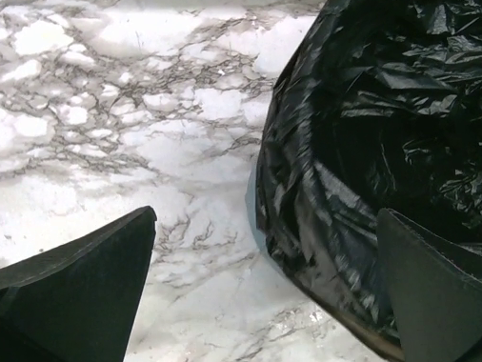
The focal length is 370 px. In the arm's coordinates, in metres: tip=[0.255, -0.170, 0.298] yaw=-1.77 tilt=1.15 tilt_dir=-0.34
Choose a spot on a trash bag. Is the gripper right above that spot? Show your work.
Trash bag: pixel (428, 102)
Where the gripper would land: (199, 249)
Offset right in the image ≈ 0.117 m
Offset up in the image ≈ 0.082 m
Image right, in the arm's axes = (cos(yaw), sin(yaw)) = (cos(-1.77), sin(-1.77)) = (-0.198, -0.980)
Image up, in the arm's axes = (-sin(yaw), cos(yaw)) = (0.980, -0.198)
Move = offset right * image right + offset up * image up = 0.117 * (-0.198, -0.980) + 0.082 * (0.980, -0.198) = (0.057, -0.131) m
Target = tip + move = (0.255, -0.170) + (0.057, -0.131) = (0.312, -0.301) m
Length of the move = sqrt(0.057^2 + (-0.131)^2) = 0.143 m
Lined up (within 0.02 m)? 0.143 >= 0.02, so no
